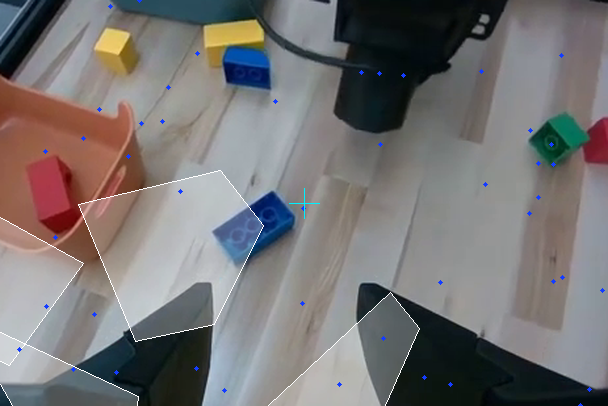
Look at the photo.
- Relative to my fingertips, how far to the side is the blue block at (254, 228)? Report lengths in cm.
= left by 0.5
